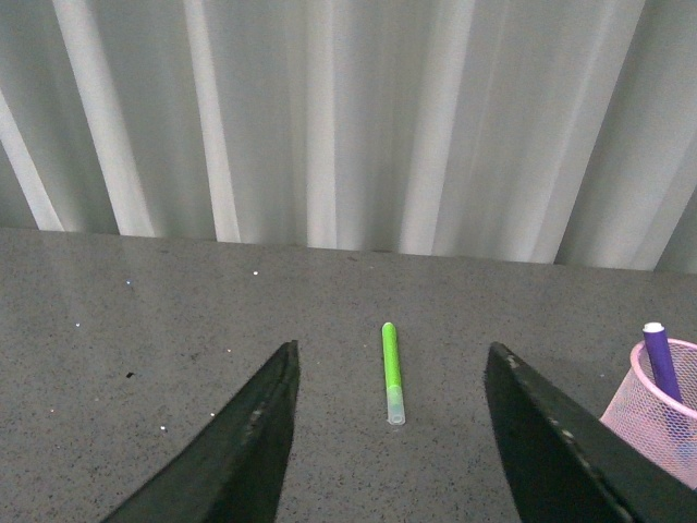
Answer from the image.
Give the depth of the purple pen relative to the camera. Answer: 353 mm
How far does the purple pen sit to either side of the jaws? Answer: right by 243 mm
